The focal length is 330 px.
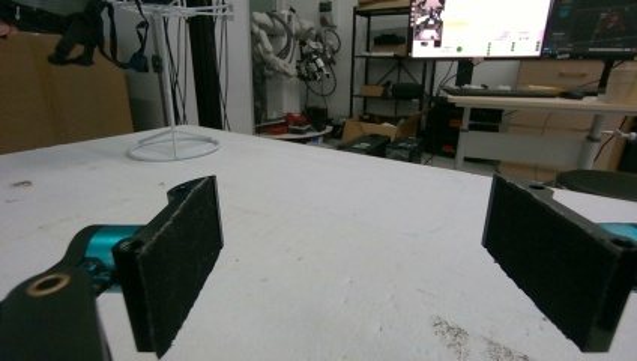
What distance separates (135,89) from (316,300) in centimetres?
240.0

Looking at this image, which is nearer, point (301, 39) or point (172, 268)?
point (172, 268)

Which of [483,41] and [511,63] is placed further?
[511,63]

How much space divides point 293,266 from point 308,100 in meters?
3.454

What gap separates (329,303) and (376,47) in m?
3.229

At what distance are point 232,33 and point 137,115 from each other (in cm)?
87.0

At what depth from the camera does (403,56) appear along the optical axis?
2858mm

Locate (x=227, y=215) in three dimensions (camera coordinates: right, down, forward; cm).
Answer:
(-8.4, 3.3, 30.1)

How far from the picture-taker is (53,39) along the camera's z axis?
5.200ft

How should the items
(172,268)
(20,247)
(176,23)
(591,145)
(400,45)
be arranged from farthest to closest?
(400,45)
(591,145)
(176,23)
(20,247)
(172,268)

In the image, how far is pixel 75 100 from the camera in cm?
170.5

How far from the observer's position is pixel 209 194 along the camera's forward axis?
0.094m

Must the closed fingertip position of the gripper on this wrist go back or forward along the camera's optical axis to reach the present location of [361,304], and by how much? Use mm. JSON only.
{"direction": "forward", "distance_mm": 80}

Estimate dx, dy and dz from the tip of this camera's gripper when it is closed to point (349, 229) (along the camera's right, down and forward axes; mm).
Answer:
(17, 36, 166)

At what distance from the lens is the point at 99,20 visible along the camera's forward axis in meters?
0.432

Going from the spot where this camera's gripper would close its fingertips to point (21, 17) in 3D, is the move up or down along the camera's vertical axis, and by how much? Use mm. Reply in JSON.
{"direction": "up", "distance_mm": 193}

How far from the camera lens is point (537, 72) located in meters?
2.064

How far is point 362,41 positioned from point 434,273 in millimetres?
3292

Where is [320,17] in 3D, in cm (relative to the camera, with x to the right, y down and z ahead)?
(1.8, -156.8, 314.7)

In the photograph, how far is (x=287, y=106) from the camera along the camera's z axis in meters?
3.131

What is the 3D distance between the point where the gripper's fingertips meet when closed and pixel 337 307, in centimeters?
10.3

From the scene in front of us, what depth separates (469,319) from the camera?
0.595 ft

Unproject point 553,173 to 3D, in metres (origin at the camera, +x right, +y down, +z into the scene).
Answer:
(1.533, -0.038, 2.118)

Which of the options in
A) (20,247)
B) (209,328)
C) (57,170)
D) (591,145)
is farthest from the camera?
(591,145)

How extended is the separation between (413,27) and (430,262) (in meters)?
1.622

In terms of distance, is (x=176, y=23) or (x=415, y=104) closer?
(x=176, y=23)

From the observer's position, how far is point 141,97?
84.79 inches
